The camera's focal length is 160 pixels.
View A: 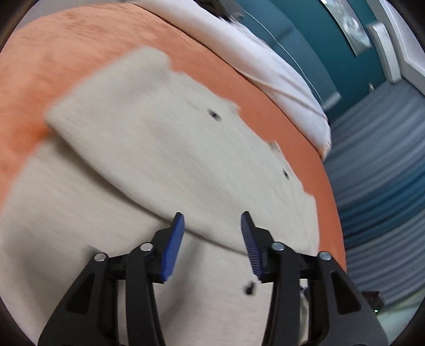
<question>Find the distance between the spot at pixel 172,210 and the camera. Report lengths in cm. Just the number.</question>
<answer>13.9</answer>
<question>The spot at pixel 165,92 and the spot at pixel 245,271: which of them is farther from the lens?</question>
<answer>spot at pixel 165,92</answer>
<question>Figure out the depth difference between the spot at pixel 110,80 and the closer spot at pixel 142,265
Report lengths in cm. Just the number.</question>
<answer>8.1</answer>
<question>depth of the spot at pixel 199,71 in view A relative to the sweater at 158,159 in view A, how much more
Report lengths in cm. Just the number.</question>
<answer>19.1</answer>
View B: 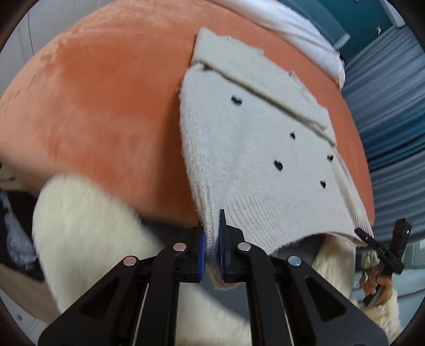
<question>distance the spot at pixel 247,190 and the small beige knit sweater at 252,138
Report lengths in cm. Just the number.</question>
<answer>9.8</answer>
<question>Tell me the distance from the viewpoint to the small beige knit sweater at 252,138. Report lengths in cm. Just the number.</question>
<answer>24.9</answer>
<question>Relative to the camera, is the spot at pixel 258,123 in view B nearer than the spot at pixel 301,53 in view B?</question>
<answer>Yes.</answer>
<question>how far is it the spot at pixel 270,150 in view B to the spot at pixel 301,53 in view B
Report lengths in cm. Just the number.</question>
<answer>115.5</answer>
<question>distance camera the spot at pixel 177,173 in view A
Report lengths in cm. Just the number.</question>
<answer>16.0</answer>
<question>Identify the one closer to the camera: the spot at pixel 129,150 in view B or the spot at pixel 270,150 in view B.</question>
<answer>spot at pixel 129,150 in view B</answer>
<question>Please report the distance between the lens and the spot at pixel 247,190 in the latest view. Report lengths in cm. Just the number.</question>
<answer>18.9</answer>
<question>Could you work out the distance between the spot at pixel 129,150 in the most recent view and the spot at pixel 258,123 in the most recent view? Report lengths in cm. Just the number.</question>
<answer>21.7</answer>
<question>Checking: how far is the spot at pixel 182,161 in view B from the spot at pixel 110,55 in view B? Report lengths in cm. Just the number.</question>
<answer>25.0</answer>
